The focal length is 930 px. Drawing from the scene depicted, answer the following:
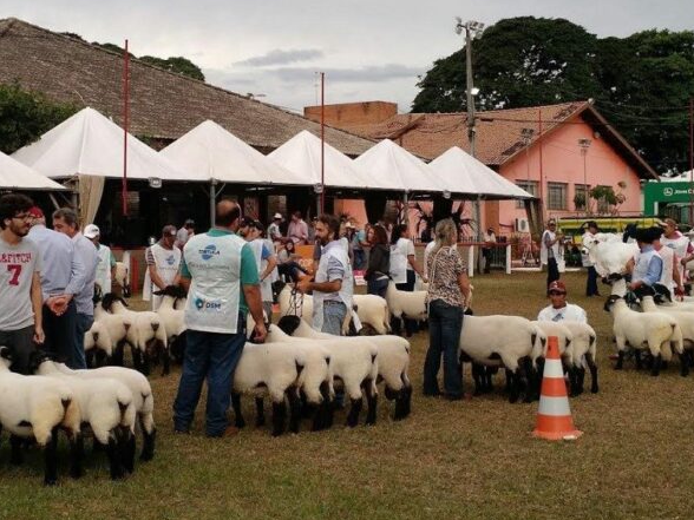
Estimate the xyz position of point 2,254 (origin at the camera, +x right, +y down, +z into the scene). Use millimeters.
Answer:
(-2448, -40, 6488)

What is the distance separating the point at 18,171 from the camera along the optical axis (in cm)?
1914

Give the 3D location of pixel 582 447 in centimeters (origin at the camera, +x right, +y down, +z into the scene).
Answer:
(180, 144, 736)

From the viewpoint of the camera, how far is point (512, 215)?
43.2 meters

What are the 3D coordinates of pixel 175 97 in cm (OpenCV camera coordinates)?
(-580, -551, 3104)

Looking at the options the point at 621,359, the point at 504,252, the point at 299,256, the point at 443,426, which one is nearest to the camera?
the point at 443,426

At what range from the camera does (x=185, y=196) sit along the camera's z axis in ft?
91.4

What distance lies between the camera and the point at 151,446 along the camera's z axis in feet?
21.8

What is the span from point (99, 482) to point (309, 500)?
142cm

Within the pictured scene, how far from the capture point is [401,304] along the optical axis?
45.5 feet

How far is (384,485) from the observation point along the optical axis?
623 cm

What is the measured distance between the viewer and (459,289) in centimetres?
902

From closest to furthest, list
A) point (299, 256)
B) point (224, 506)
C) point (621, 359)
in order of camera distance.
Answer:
1. point (224, 506)
2. point (621, 359)
3. point (299, 256)

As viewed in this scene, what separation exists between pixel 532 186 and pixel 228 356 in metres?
37.3

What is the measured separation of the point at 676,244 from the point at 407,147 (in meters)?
31.1

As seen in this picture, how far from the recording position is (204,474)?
6367 mm

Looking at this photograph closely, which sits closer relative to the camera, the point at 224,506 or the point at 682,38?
the point at 224,506

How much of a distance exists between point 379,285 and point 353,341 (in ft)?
16.6

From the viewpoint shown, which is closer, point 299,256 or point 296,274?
point 296,274

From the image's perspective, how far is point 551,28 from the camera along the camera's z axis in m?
50.8

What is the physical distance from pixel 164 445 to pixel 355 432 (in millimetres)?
1593

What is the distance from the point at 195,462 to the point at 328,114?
149 ft

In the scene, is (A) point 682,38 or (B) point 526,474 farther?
(A) point 682,38
